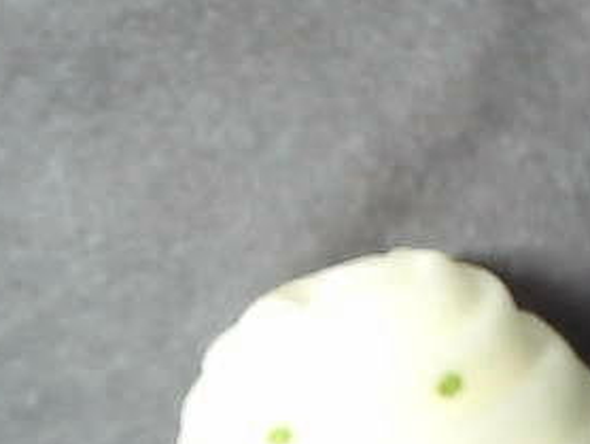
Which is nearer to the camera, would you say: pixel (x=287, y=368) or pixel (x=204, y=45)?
pixel (x=287, y=368)
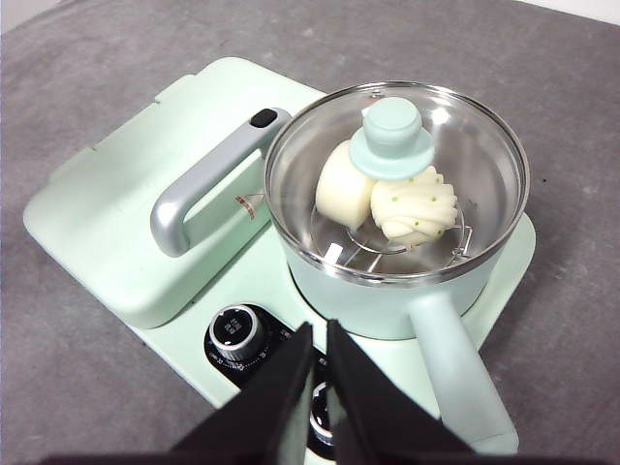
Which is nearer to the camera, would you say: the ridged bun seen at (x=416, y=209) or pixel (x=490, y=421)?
pixel (x=490, y=421)
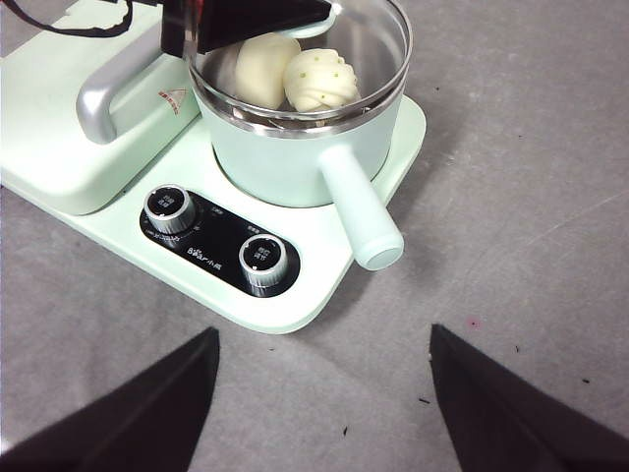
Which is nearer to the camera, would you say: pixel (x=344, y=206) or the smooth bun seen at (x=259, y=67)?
pixel (x=344, y=206)
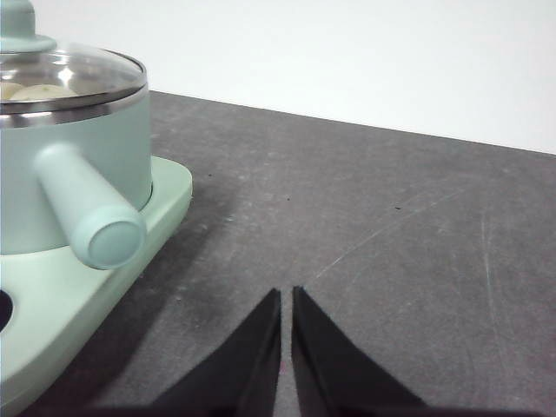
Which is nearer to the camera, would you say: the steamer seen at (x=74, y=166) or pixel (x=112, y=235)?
pixel (x=112, y=235)
